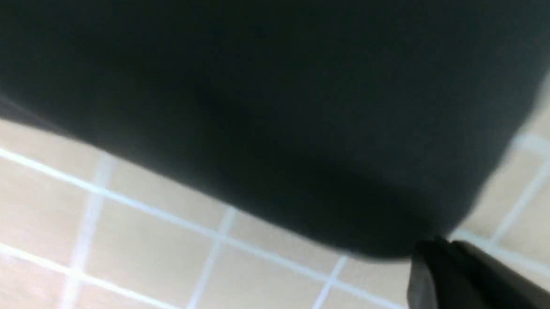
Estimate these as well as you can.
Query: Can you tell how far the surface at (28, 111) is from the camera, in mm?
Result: Maybe 142 mm.
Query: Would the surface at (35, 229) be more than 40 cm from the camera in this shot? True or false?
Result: false
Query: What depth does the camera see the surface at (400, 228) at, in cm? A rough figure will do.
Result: Roughly 15 cm.
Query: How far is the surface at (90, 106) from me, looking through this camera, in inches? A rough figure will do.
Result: Maybe 5 in.
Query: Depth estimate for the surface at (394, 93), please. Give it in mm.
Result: Somewhere near 132 mm.
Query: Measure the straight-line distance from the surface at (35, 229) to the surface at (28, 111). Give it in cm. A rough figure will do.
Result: They're about 5 cm apart.
